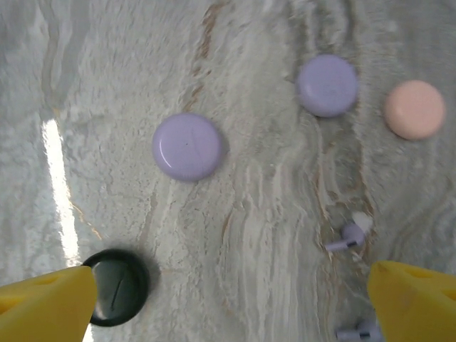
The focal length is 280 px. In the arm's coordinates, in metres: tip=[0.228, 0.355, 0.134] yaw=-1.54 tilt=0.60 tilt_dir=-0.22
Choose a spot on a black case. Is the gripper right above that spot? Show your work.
Black case: pixel (117, 285)
Where the gripper would land: (204, 240)
Offset right in the image ~ -0.059 m
Offset up in the image ~ -0.026 m
Image right, in the arm's axes = (cos(yaw), sin(yaw)) = (cos(-1.54), sin(-1.54)) = (0.031, -1.000)
Image up, in the arm's axes = (-sin(yaw), cos(yaw)) = (1.000, 0.031)
Move = offset right * image right + offset up * image up = -0.059 * (0.031, -1.000) + (-0.026) * (1.000, 0.031) = (-0.028, 0.058) m
Goal = tip + move = (0.228, 0.355) + (-0.028, 0.058) = (0.200, 0.413) m
Distance to move = sqrt((-0.028)**2 + 0.058**2) = 0.064 m
Lined up (within 0.02 m)? 0.064 >= 0.02, so no
